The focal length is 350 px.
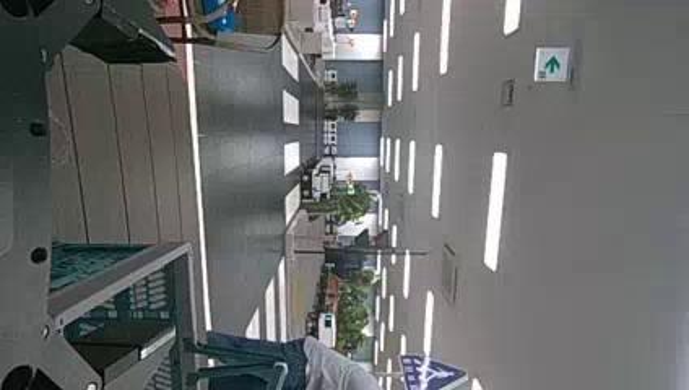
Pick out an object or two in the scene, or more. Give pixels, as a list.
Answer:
- table slats [114,147]

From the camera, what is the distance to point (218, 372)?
0.440m
